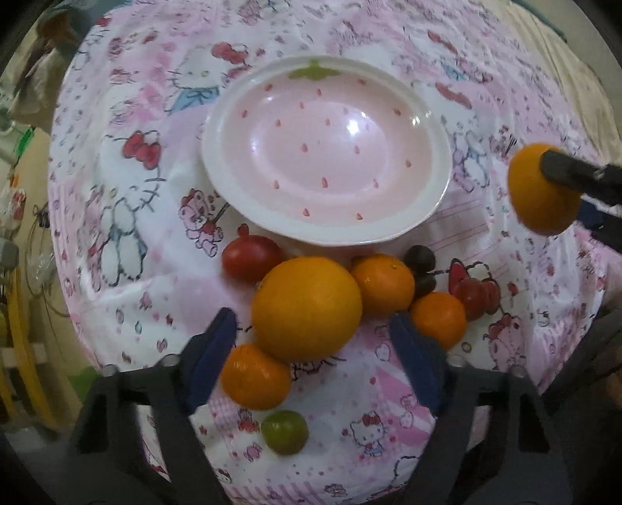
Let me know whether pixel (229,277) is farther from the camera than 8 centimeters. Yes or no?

yes

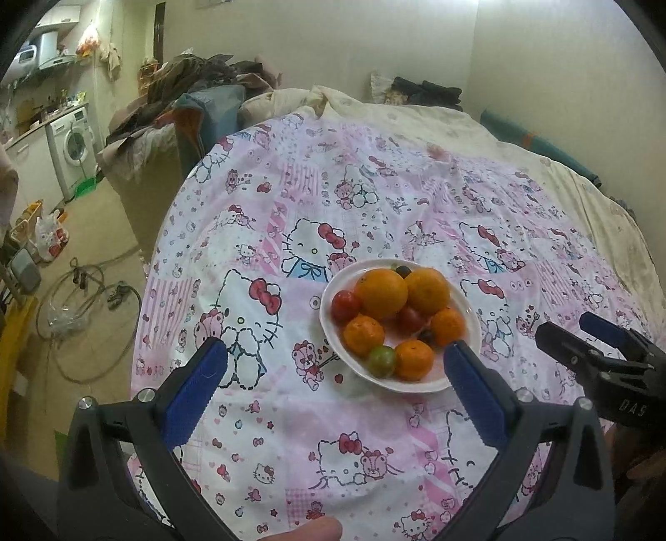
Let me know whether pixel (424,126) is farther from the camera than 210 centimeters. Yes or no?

no

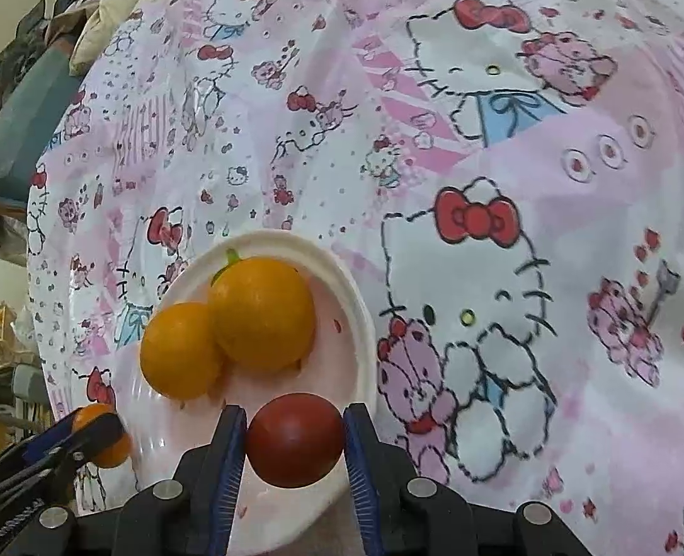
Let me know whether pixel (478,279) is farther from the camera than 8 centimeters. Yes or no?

yes

